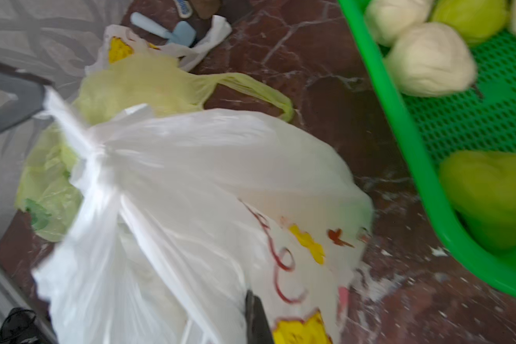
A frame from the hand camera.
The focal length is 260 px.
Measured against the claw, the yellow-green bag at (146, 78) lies left.
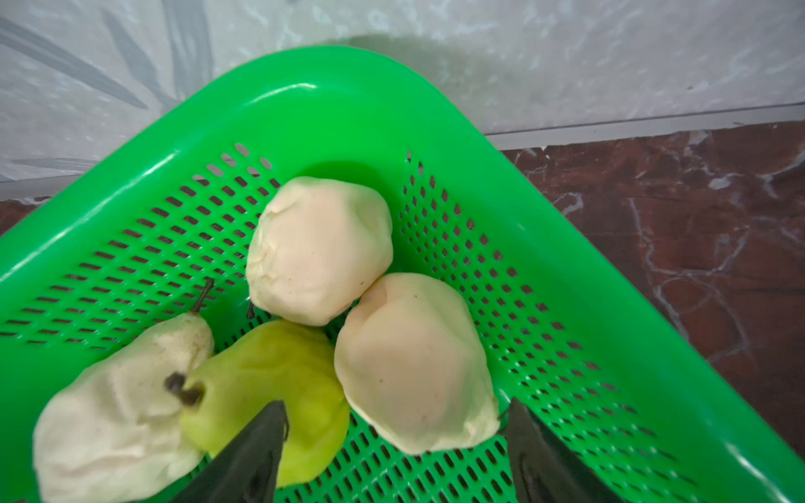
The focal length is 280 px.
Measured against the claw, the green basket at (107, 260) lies left.
